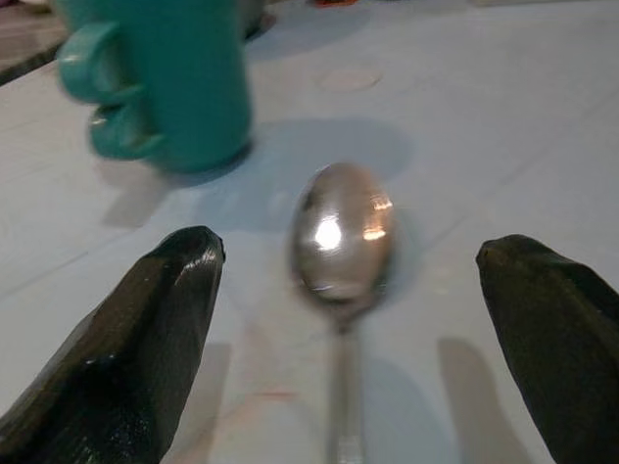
Prompt: Tell me how far into the scene the shiny metal spoon seen at (342, 233) sits, measured from the camera. A rough figure will do.
Response: Approximately 150 mm

Prompt: Give me the difference in range between point (248, 202) and point (172, 252), the first being farther. A rough figure will do.
Response: Approximately 124 mm

Prompt: closer one? point (144, 335) / point (420, 123)
Response: Point (144, 335)

Prompt: What's the spatial distance between the shiny metal spoon seen at (342, 233) and point (406, 156)? A rough figure will do.
Response: Approximately 94 mm

